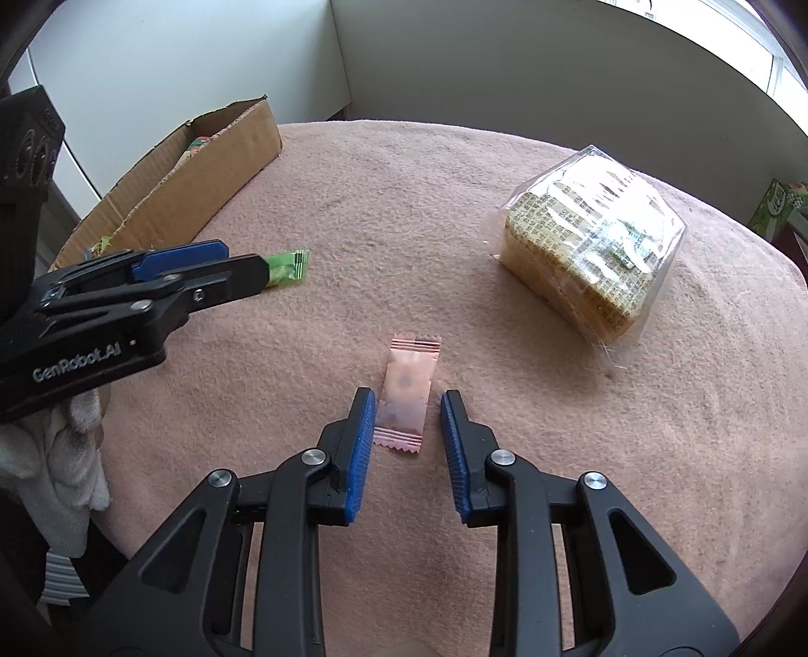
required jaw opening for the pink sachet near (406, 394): 0.02 m
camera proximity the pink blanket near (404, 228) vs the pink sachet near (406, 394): The pink sachet
